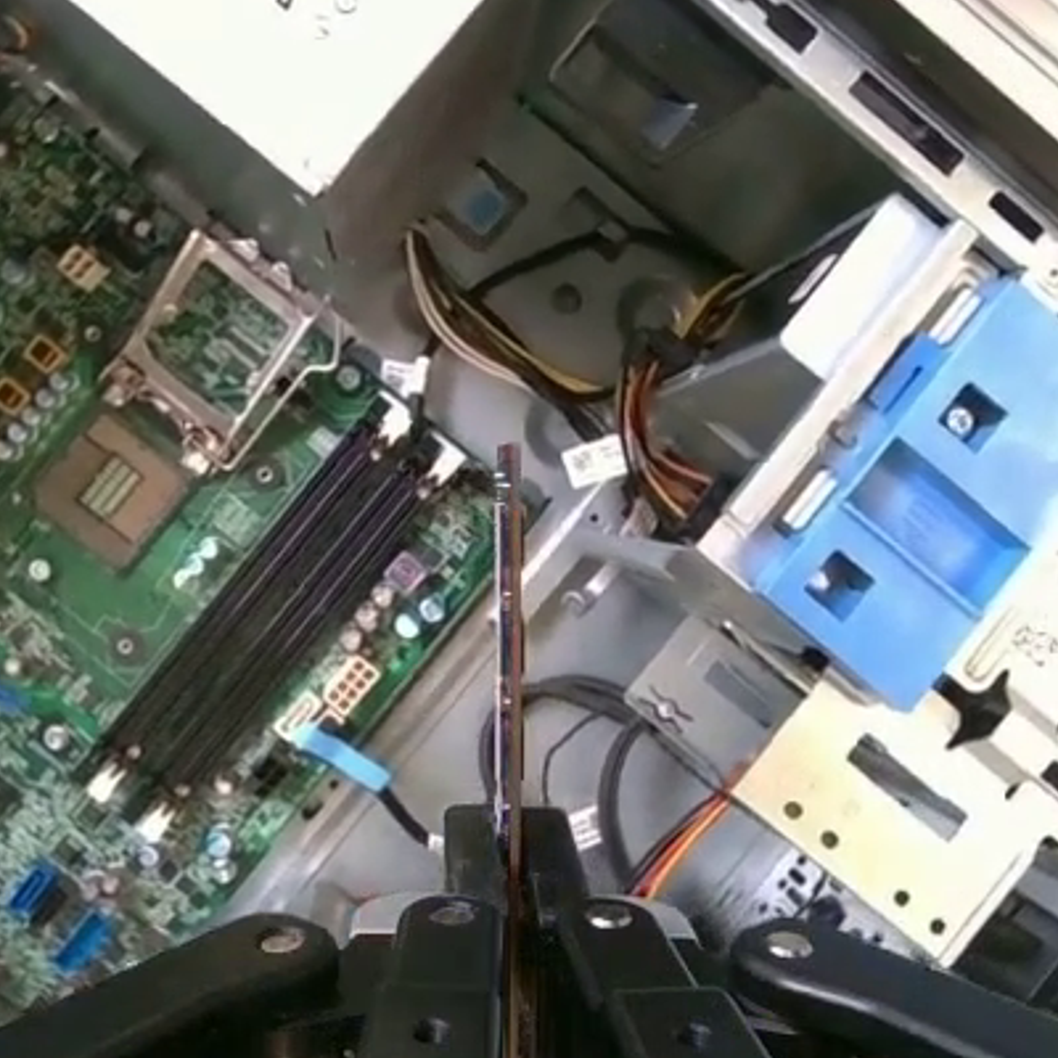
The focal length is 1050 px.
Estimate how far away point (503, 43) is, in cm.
26.8
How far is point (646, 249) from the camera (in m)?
0.37
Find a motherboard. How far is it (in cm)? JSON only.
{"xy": [59, 519], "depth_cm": 35.1}
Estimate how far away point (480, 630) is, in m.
0.37
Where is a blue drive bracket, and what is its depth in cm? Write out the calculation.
Position in the image: (982, 427)
Opposite edges: (852, 414), (1028, 553)
Apparent span = sqrt((1028 - 852)**2 + (553 - 414)**2) = 224 px
True span ~ 4.5 cm
Depth = focal length * true span / apparent span = 1050 * 4.5 / 224 = 21.1 cm
